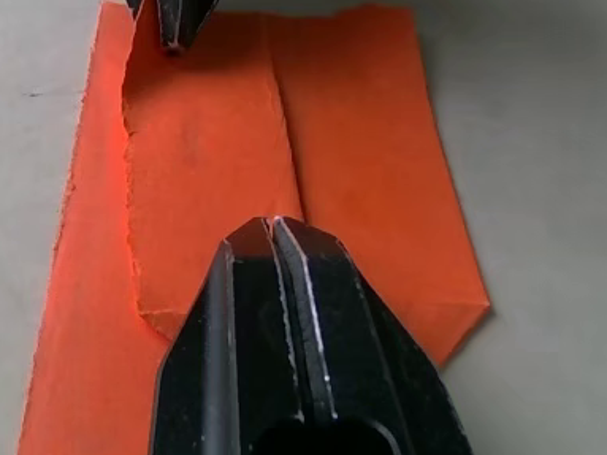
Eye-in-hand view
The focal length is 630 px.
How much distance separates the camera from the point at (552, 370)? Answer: 10.4 centimetres
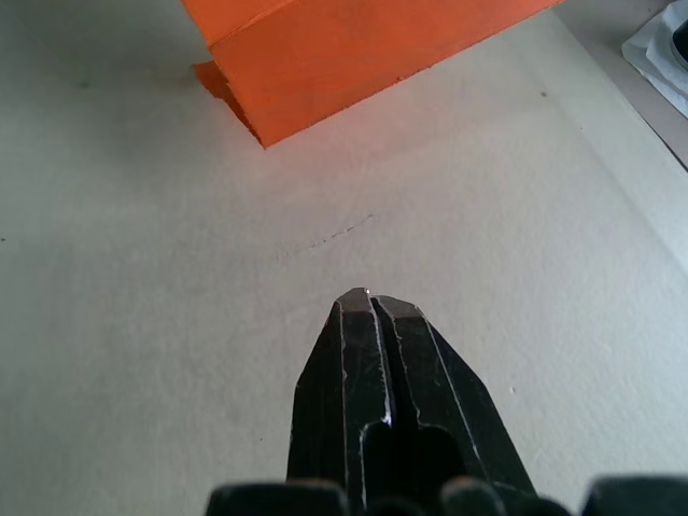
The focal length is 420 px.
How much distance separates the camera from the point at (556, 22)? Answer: 26.3 centimetres
